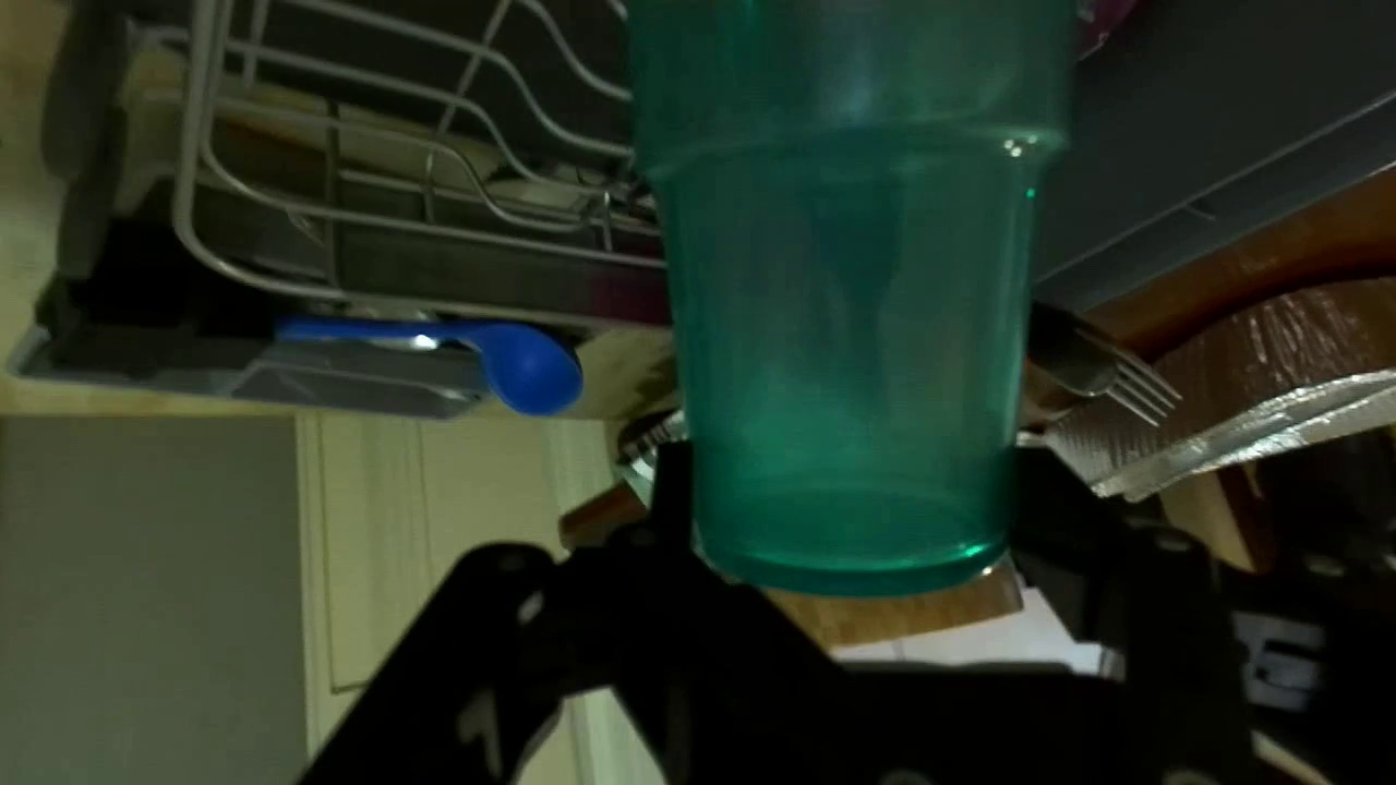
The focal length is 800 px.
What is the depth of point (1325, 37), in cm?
23.8
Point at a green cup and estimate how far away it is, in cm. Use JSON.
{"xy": [851, 123], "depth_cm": 11.8}
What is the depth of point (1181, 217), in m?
0.307
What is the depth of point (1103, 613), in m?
0.128
